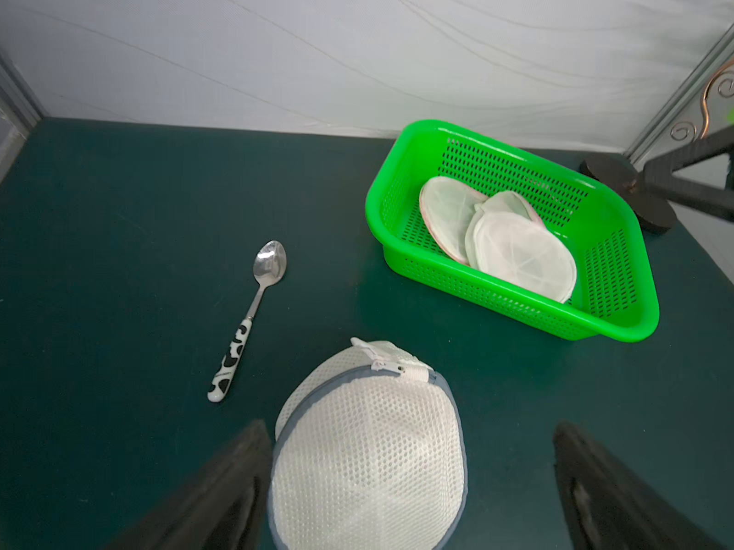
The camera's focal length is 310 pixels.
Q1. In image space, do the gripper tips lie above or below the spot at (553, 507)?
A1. above

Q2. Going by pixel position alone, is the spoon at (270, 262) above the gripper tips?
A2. yes

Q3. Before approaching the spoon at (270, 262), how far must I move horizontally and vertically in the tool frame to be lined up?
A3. 172 mm to the left; 76 mm down

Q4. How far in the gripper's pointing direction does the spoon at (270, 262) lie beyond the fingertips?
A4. about 272 mm

